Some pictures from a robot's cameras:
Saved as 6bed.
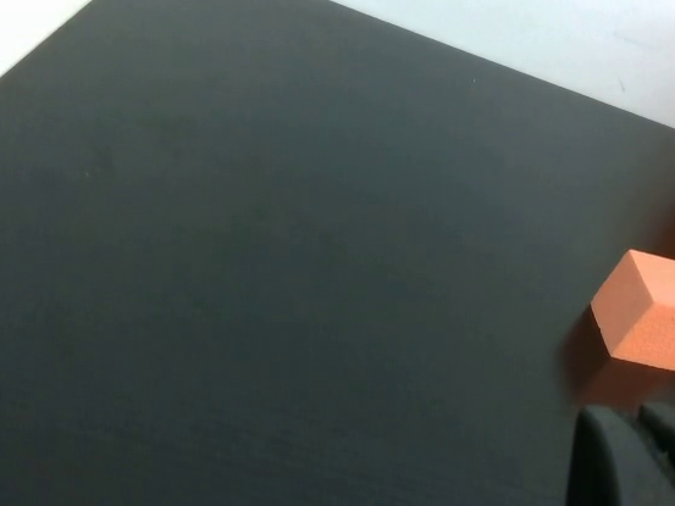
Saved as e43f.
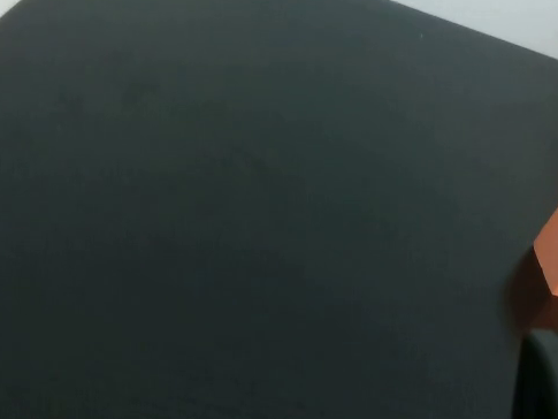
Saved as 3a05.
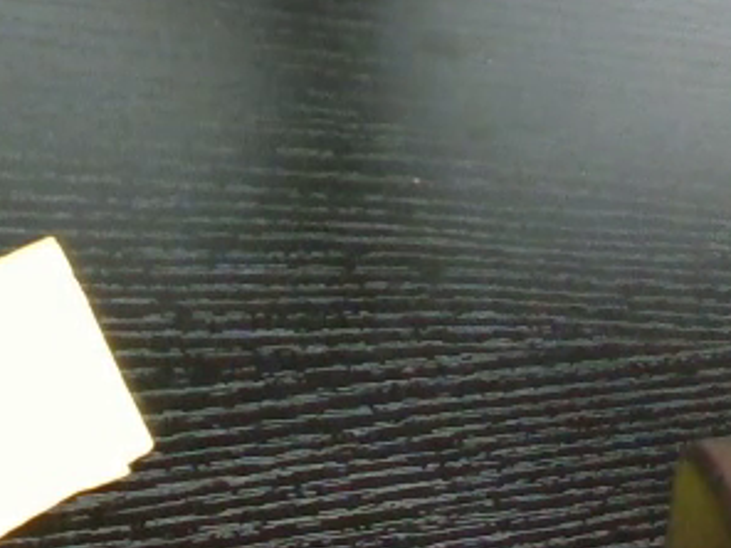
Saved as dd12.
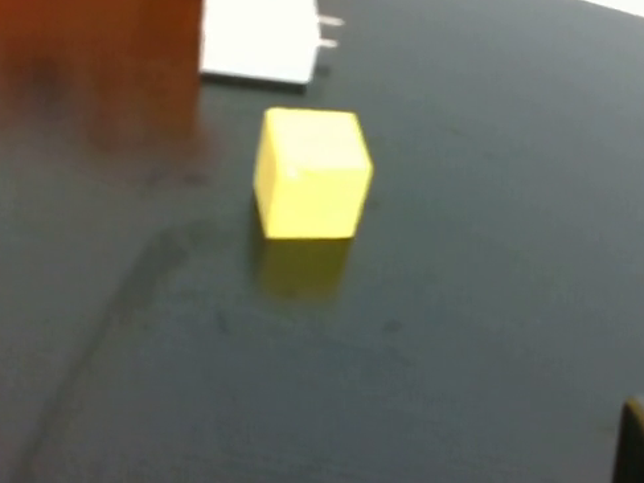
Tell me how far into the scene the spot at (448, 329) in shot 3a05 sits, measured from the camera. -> ~318 mm
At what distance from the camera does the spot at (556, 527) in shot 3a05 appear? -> ~321 mm
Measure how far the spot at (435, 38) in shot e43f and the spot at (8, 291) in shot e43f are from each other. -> ~391 mm
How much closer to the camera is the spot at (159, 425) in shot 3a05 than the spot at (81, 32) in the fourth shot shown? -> 110 mm
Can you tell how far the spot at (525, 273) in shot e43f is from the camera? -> ~344 mm
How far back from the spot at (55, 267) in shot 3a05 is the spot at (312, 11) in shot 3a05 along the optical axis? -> ~90 mm
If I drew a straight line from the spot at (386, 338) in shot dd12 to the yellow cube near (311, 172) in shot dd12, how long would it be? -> ~65 mm
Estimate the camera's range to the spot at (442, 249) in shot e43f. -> ~340 mm
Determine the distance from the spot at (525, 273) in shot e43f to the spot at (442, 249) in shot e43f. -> ~44 mm
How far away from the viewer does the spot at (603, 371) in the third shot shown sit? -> ~341 mm
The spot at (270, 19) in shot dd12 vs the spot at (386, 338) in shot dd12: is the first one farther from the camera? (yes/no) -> yes
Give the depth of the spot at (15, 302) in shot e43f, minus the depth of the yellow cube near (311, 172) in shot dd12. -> -41 mm
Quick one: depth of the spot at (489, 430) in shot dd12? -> ~262 mm
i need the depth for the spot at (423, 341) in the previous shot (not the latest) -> ~313 mm
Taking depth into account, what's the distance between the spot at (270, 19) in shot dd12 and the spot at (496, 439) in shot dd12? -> ~217 mm
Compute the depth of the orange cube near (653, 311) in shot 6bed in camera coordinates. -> ~320 mm
